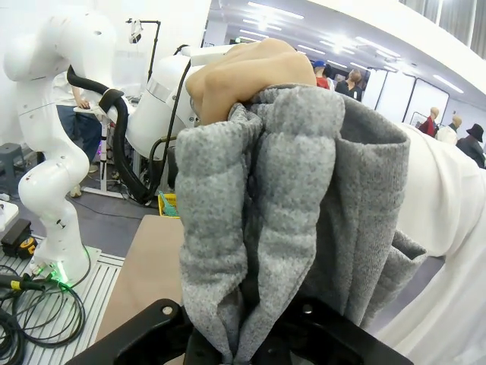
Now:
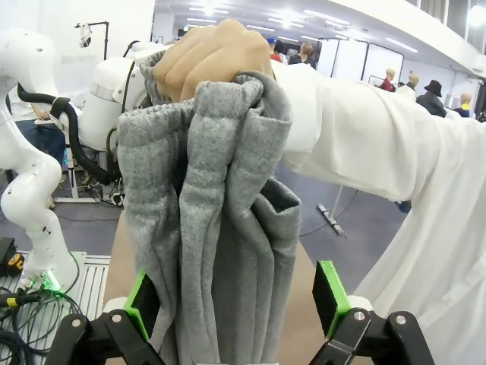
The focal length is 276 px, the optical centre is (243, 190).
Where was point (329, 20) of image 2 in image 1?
[380, 50]
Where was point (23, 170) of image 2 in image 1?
[51, 157]
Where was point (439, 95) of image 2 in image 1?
[480, 140]
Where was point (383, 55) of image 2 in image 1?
[429, 92]
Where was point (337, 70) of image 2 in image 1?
[382, 102]
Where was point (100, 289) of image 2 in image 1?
[108, 290]
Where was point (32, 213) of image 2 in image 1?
[48, 204]
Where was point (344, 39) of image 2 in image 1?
[392, 72]
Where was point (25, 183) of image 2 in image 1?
[47, 173]
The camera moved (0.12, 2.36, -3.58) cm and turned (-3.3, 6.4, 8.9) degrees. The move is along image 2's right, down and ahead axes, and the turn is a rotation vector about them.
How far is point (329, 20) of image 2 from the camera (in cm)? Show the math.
In image 1: (380, 50)
Lens distortion: too large to triangulate
Depth ≈ 490.6 cm
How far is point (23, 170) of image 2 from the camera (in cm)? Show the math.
In image 1: (51, 157)
Lens distortion: too large to triangulate
Depth ≈ 57.1 cm
